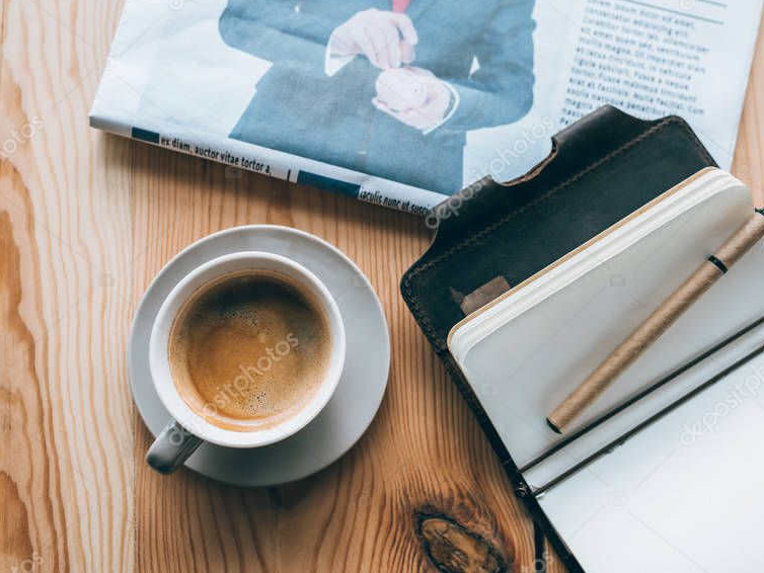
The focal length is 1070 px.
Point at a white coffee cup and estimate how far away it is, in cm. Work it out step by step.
Position in the image: (178, 406)
Edge pixels: (155, 469), (303, 267)
Apparent span = sqrt((303 - 155)**2 + (469 - 267)**2) = 250 px
Actual span ~ 11.7 cm
Depth = focal length * actual span / apparent span = 1070 * 11.7 / 250 = 50.1 cm
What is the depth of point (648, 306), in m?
0.535
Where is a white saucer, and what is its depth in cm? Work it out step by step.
Position in the image: (348, 393)
Edge pixels: (245, 228), (310, 474)
Apparent span = sqrt((310 - 245)**2 + (474 - 228)**2) = 254 px
Actual span ~ 12.9 cm
Depth = focal length * actual span / apparent span = 1070 * 12.9 / 254 = 54.3 cm
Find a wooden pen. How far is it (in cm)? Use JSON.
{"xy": [664, 317], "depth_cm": 52.8}
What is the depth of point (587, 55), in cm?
58.7
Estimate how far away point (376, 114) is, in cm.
57.5
